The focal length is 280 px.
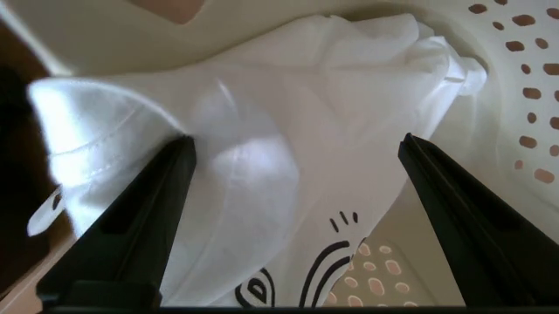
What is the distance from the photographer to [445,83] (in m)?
0.358

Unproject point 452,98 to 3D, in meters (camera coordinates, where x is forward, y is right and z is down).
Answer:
(0.363, 0.225, -0.076)

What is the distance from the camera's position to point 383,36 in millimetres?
323

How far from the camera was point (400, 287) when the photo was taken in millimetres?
357

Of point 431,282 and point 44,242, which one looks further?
point 44,242

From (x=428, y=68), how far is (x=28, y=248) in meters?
0.628

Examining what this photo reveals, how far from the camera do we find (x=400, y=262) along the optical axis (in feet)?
1.288

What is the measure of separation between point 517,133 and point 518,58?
98 mm

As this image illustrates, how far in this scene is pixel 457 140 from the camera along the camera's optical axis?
0.408 meters

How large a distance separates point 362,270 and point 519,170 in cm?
23.8

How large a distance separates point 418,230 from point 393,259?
0.197ft

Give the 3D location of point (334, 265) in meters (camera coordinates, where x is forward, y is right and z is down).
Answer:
(0.230, 0.046, 0.087)

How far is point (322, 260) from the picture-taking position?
0.223 meters

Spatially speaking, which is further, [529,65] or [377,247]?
[377,247]

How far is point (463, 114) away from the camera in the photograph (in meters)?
0.393

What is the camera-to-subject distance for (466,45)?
0.352 m

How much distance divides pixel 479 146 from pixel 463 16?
18.1cm

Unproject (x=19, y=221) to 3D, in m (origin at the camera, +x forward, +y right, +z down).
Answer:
(0.424, -0.388, 0.095)

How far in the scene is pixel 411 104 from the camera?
348 millimetres

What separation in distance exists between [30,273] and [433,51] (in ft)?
2.202

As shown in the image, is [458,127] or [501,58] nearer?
[501,58]
